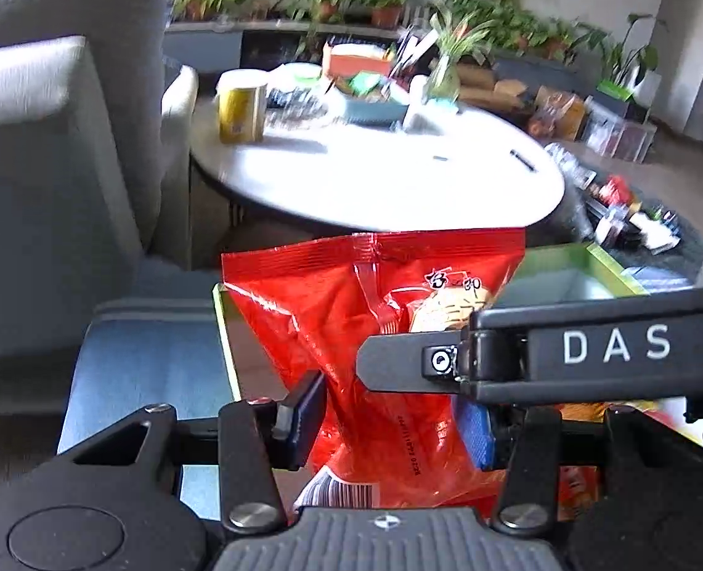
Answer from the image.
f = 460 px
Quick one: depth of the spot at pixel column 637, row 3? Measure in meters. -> 2.36
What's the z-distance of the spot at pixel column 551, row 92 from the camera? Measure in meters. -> 2.33
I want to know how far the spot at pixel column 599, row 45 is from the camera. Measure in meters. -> 2.39
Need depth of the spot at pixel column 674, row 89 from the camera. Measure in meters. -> 3.19
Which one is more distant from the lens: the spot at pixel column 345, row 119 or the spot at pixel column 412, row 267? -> spot at pixel column 345, row 119
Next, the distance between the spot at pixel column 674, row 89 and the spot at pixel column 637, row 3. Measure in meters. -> 1.27
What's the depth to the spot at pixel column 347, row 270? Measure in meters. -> 0.17
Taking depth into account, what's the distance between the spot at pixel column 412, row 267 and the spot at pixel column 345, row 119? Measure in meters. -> 0.78
